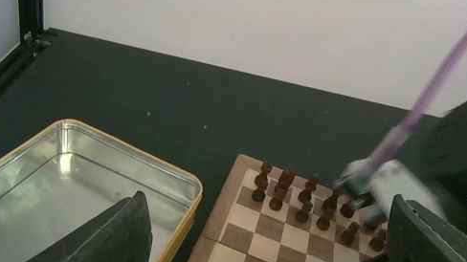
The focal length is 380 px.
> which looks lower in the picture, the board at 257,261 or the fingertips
the board at 257,261
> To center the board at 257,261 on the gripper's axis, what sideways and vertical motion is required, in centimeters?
left by 1.4 centimeters and down by 25.1 centimeters
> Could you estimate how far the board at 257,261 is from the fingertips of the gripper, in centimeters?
31.9 centimeters
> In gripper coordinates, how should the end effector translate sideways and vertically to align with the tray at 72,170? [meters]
left by 0.231 meters and down by 0.198 meters
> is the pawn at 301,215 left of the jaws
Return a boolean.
false
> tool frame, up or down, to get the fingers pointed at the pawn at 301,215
down
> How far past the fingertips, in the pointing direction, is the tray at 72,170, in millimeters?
272 millimeters
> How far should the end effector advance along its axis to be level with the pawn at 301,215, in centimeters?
26.1 centimeters
